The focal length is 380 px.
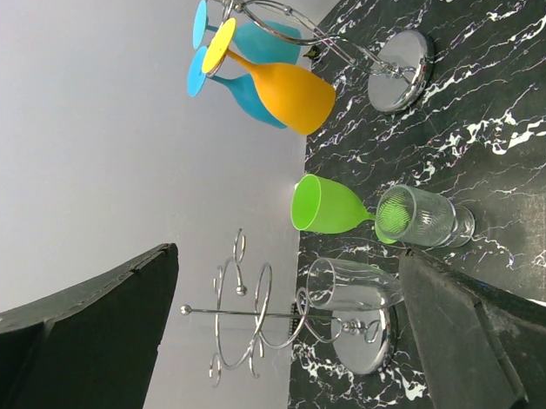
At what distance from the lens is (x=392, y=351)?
0.55 metres

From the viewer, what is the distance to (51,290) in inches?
25.65

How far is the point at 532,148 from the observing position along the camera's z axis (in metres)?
0.42

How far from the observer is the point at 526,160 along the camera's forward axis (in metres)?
0.42

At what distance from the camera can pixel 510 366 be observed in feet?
0.24

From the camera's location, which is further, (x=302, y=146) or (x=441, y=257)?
(x=302, y=146)

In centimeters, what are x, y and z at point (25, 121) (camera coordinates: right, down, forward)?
(-43.6, -14.7, 68.3)

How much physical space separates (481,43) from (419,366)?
461 mm

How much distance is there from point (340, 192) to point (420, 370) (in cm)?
26.9

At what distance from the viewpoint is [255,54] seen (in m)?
0.59

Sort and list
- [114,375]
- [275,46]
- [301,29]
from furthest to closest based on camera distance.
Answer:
[301,29]
[275,46]
[114,375]

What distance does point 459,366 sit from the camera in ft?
0.31

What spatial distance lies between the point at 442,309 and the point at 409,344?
47.9 cm

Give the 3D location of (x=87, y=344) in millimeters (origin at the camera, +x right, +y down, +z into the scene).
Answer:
(-42, 32, 87)

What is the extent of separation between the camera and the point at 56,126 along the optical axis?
70.3 centimetres

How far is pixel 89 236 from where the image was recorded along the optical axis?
0.69m

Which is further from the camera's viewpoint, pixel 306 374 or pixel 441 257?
pixel 306 374

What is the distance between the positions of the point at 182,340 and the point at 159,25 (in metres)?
0.67

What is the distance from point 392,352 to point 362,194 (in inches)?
11.06

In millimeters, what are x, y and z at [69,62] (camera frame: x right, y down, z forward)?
(-388, -272, 736)

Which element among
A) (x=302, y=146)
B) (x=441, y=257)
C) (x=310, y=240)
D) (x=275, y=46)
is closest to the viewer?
(x=441, y=257)

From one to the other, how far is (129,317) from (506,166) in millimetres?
478

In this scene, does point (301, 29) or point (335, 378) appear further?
point (301, 29)
